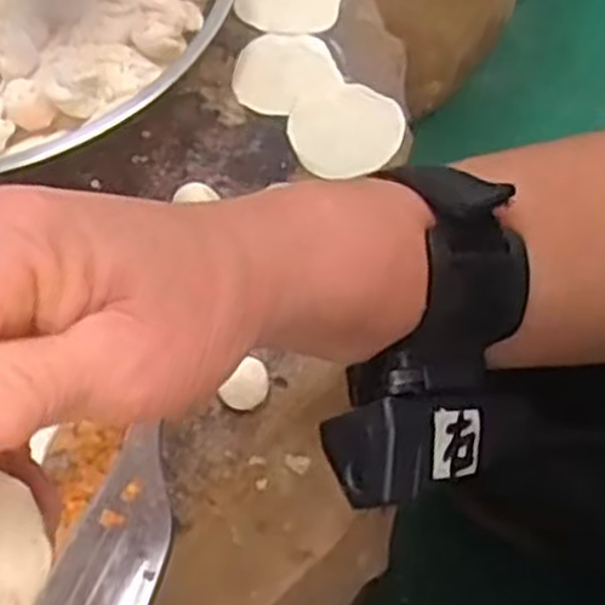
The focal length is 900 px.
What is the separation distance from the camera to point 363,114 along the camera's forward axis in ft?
1.432

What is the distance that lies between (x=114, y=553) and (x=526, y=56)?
90.2 cm

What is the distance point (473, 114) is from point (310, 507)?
0.744m

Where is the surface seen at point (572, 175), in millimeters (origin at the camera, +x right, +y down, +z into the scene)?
(91, -43, 300)

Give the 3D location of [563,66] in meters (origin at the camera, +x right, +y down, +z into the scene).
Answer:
(0.305, -0.277, 1.036)

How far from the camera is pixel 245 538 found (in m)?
0.340

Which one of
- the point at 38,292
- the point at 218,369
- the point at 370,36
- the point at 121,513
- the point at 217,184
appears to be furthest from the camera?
the point at 370,36

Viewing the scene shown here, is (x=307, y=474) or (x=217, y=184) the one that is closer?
(x=307, y=474)

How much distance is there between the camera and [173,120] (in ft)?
1.435

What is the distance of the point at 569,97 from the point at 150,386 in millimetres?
933

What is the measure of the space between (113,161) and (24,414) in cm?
25.7

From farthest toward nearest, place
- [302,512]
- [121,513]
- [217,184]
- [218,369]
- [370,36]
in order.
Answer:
[370,36] > [217,184] > [302,512] > [121,513] > [218,369]

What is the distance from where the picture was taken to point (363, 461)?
10.80 inches

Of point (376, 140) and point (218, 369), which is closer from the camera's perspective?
point (218, 369)

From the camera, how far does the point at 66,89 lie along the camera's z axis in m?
0.391

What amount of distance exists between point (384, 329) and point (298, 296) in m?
0.041

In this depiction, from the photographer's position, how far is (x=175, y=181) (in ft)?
1.379

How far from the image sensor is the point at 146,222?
20.9 cm

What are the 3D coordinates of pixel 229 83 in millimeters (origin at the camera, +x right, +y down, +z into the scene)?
(-37, -112, 450)

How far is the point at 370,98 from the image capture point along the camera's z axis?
1.446 ft

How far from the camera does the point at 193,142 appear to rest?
0.431 meters

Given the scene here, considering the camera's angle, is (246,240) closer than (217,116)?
Yes
